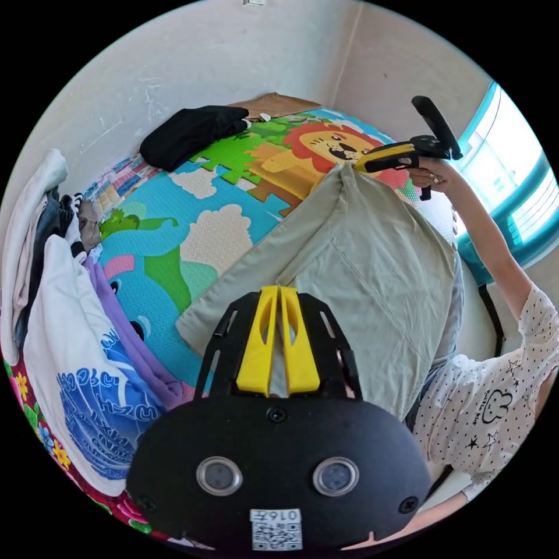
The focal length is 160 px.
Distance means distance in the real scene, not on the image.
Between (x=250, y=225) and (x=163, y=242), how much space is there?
0.179 meters

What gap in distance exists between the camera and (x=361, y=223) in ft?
0.931

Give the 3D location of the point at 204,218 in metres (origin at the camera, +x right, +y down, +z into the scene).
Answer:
(-0.156, -0.135, 0.294)

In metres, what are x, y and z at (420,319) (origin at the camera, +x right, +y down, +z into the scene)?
(0.262, 0.065, 0.238)

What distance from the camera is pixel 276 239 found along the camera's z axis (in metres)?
0.252

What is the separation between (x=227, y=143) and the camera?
0.386 m

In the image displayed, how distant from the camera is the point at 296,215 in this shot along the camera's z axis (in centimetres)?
27.3

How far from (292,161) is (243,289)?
1.221ft

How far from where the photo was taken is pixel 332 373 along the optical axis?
0.208 ft

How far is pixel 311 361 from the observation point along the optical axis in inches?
2.73

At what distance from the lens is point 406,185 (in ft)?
1.252

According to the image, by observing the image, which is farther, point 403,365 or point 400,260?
point 400,260

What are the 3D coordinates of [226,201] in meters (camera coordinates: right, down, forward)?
(-0.116, -0.177, 0.310)

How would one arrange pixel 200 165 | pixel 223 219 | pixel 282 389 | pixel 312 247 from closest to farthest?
pixel 282 389
pixel 312 247
pixel 223 219
pixel 200 165

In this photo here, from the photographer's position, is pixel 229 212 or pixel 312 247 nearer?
pixel 312 247

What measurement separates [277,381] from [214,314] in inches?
5.16

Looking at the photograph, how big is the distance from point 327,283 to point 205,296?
18.4 cm

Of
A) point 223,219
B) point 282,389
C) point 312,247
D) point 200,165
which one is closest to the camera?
point 282,389

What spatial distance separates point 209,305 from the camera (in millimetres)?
222

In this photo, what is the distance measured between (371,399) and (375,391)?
16 mm

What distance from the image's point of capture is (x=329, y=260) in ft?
0.831

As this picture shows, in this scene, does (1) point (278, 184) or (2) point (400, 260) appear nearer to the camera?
(2) point (400, 260)

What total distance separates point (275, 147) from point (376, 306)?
496 mm
